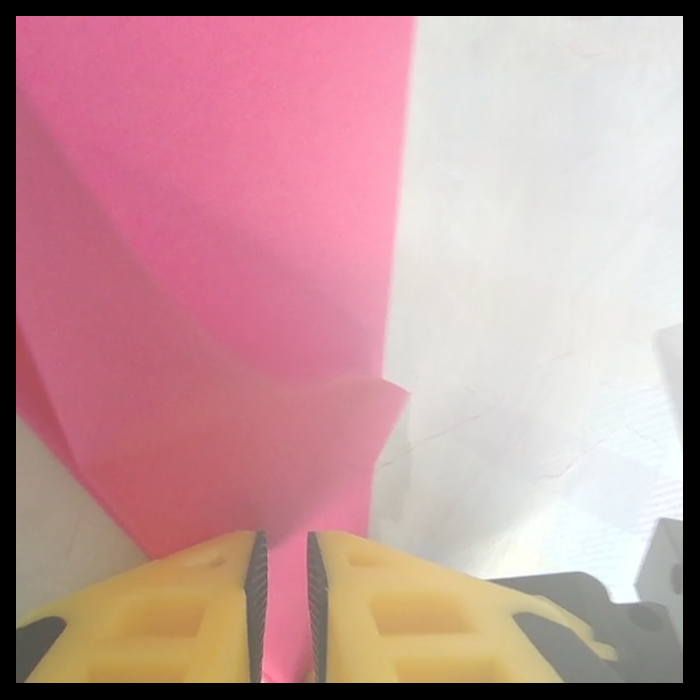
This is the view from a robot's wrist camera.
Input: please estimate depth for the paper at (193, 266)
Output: ~0.072 meters
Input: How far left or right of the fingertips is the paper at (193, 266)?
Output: 0.012 meters left
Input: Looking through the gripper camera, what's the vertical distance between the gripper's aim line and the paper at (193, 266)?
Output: 0.051 meters up
